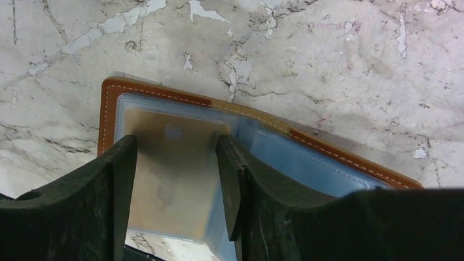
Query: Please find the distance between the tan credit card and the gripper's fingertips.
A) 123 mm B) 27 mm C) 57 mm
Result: B) 27 mm
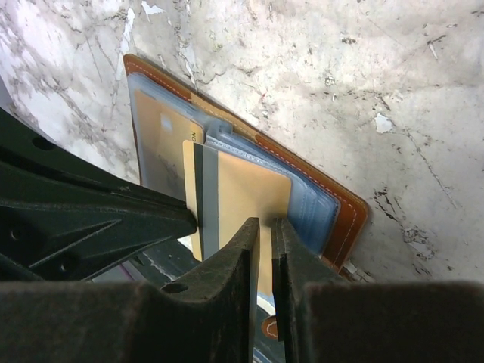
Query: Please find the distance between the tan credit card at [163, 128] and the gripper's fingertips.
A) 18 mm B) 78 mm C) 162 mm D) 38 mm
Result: B) 78 mm
